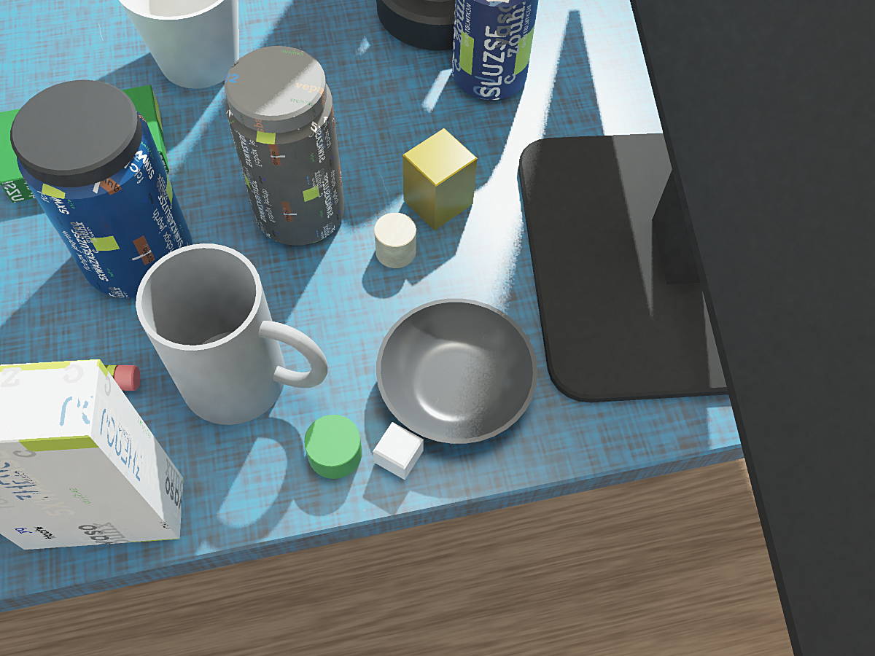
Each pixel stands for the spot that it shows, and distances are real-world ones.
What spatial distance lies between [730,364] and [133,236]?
1.201ft

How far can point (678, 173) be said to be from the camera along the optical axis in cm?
55.3

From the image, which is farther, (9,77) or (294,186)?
(9,77)

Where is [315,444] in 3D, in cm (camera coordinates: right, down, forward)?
(-7.5, 7.2, 54.3)

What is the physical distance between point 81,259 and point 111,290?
0.03 meters

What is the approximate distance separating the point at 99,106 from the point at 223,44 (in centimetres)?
18.5

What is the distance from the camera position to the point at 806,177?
15.19 inches

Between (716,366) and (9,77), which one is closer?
(716,366)

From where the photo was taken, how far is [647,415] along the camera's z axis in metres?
0.58

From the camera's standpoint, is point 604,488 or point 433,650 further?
point 604,488

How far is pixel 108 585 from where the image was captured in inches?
21.27

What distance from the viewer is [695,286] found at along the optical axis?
0.62m

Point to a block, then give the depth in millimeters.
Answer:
(398, 450), 543 millimeters

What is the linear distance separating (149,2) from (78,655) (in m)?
0.78

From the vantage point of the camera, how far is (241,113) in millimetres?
525

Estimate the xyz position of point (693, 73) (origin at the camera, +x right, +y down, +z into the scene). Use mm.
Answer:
(149, -148, 516)

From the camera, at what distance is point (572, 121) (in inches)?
27.63

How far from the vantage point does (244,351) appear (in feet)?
1.65
